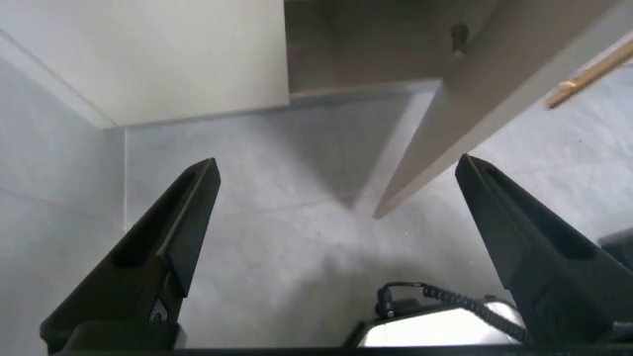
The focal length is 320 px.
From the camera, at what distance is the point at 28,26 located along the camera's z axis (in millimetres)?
433

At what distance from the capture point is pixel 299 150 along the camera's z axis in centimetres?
82.7

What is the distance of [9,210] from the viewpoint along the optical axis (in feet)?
1.510

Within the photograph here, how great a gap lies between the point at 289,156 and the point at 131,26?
44.4 centimetres

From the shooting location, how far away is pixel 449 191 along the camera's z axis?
2.700 ft

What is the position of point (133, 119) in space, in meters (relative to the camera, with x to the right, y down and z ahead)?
(-0.404, -0.136, 0.701)

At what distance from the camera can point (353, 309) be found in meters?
0.732

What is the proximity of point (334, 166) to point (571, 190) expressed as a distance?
0.636 m

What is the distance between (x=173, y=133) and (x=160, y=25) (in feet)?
1.287

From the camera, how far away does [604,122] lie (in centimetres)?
90.0

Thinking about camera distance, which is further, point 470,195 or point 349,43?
point 349,43

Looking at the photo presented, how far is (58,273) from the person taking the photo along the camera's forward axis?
1.728ft

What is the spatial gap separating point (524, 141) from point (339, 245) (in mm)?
585

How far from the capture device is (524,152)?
871mm

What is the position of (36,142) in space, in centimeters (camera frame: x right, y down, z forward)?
(-46.1, -6.3, 52.2)

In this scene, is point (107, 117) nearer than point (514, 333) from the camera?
No

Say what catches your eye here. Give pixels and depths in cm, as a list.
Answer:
- floor (287,247): 76.4 cm

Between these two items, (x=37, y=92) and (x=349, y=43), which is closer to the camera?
(x=37, y=92)
